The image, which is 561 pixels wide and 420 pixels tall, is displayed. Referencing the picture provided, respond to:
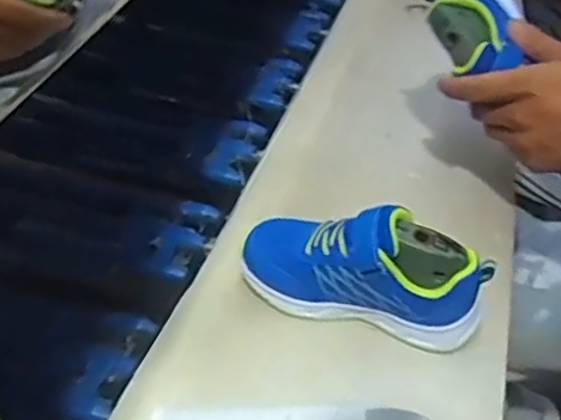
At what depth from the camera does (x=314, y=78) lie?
2.369 feet

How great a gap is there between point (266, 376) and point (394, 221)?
0.462 feet

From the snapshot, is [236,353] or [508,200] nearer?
[236,353]

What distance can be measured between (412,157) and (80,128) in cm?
37.7

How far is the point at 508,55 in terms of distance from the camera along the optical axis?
0.542 m

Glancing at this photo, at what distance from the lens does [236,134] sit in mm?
798

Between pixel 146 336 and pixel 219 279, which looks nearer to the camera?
pixel 219 279

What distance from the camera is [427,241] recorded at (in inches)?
18.74

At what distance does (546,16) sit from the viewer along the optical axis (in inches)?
70.61

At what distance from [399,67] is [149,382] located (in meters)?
0.452

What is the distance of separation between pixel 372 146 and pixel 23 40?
0.330 metres

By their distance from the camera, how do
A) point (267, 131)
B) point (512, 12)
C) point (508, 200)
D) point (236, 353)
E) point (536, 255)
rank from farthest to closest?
point (267, 131) > point (536, 255) > point (508, 200) > point (512, 12) > point (236, 353)

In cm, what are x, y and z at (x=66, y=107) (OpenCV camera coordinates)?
(-23.9, -11.8, 83.0)

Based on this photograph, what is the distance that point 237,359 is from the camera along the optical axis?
50.9 cm

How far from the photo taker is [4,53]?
2.162 feet

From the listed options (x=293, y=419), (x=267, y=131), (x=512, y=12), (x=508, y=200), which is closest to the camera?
(x=293, y=419)

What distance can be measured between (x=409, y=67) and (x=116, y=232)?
14.15 inches

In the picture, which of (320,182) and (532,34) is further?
(320,182)

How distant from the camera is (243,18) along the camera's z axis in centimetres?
99.3

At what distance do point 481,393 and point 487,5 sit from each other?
313 millimetres

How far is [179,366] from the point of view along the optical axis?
0.500 m

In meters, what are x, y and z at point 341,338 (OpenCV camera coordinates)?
(0.045, 0.093, 0.515)

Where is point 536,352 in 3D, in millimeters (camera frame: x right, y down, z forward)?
(266, 149, 717)
